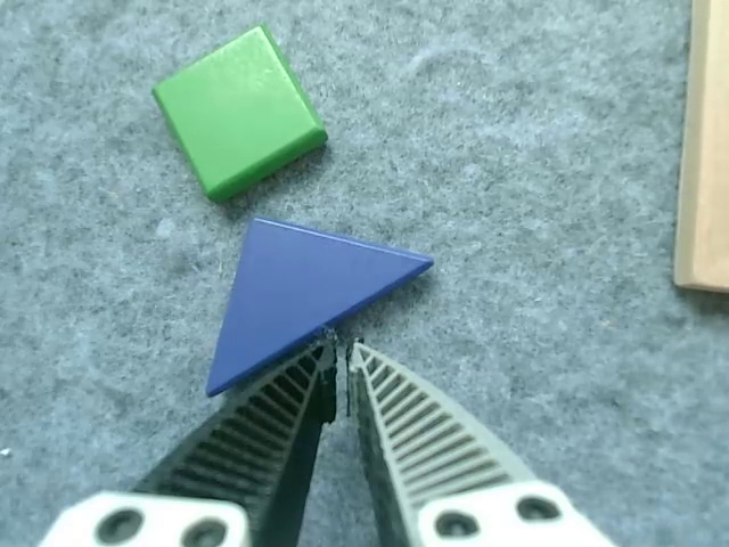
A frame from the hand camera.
Prompt: What would you say the width of the green square is, in millimeters?
Response: approximately 34mm

Prompt: Give me the range from the camera to the blue triangle. (Unit: millimeters)
Response: approximately 127mm

